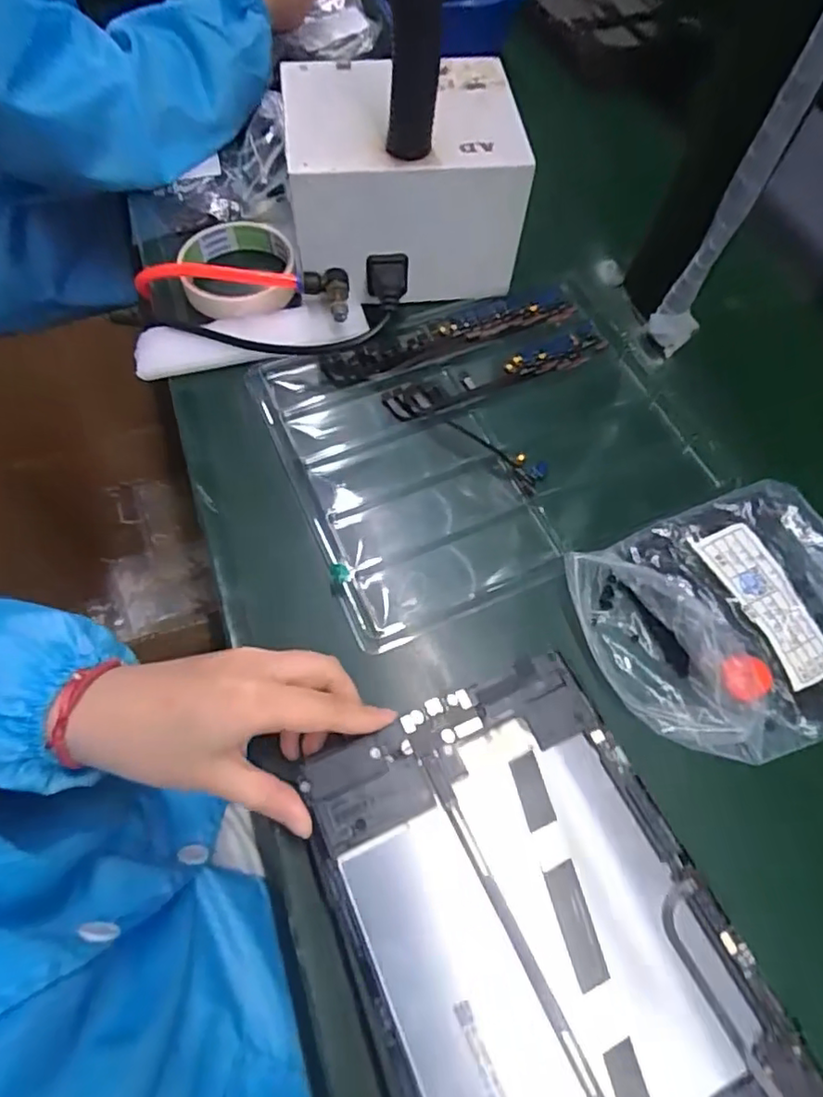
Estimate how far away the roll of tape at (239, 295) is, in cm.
44.4
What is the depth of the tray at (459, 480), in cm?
40.7
